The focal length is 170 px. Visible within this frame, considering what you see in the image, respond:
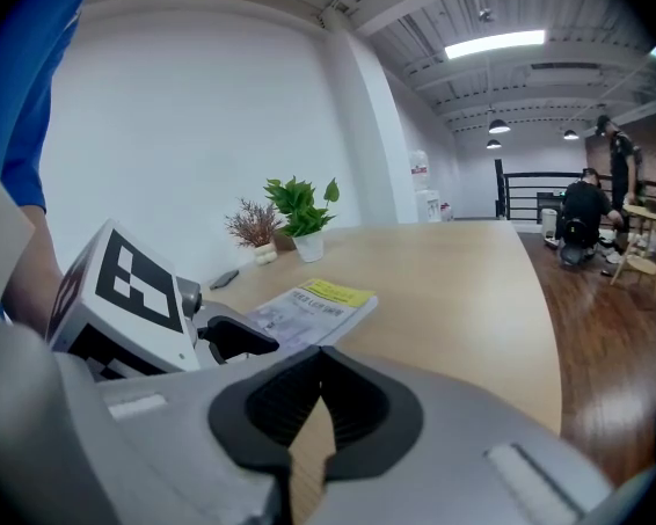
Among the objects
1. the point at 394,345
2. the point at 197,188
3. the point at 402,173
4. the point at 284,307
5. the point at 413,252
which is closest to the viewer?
the point at 394,345

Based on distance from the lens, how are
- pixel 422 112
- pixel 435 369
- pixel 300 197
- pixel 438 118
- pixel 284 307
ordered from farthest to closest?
pixel 438 118 → pixel 422 112 → pixel 300 197 → pixel 284 307 → pixel 435 369

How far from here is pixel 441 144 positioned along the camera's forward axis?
134.99 inches

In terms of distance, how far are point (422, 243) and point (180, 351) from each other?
0.568 m

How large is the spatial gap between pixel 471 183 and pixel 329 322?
6167 mm

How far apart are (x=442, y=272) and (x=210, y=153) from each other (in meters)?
1.029

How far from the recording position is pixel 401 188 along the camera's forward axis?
1.416m

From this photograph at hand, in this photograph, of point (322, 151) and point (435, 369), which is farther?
point (322, 151)

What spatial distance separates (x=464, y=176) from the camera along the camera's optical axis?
13.498 feet

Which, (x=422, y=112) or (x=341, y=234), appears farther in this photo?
(x=422, y=112)

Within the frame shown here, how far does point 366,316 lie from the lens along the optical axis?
252mm

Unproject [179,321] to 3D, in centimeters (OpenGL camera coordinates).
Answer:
(-8.4, -3.4, -7.8)

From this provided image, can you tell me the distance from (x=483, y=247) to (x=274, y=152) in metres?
1.076

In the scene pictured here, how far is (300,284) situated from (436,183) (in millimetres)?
3948

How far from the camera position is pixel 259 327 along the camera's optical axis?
195 mm

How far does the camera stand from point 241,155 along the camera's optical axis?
2.522 feet

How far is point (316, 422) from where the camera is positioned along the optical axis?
124 mm

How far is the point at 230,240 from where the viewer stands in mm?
784

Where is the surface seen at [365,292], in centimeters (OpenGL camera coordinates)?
(6.6, -5.3, -30.0)

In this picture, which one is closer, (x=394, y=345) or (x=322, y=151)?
(x=394, y=345)

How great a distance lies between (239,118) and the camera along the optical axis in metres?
0.720

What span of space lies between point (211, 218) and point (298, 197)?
1.652 feet

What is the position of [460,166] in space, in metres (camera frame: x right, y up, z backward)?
(3.970, 2.848, -4.074)
